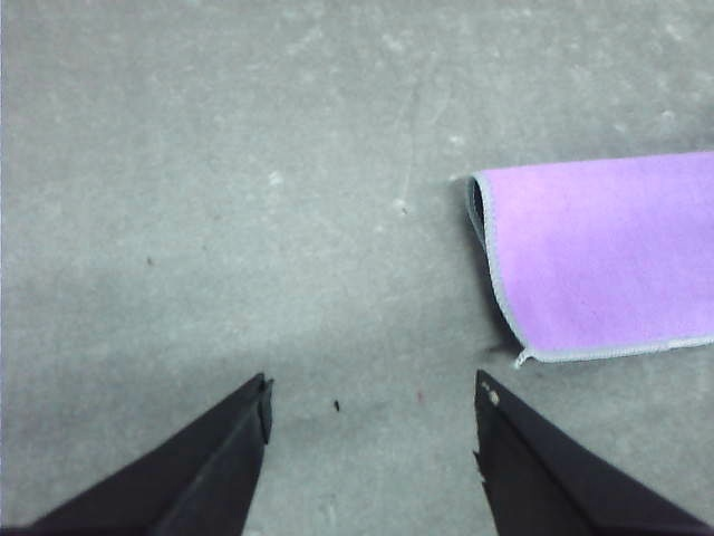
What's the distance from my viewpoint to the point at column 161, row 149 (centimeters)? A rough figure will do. about 30 cm
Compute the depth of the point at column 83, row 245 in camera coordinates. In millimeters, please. about 271 mm
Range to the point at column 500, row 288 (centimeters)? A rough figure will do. about 29 cm
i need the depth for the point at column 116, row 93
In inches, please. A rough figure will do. about 12 in
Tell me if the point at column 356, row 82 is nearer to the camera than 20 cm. no
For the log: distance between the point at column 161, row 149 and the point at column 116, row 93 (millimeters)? about 50 mm
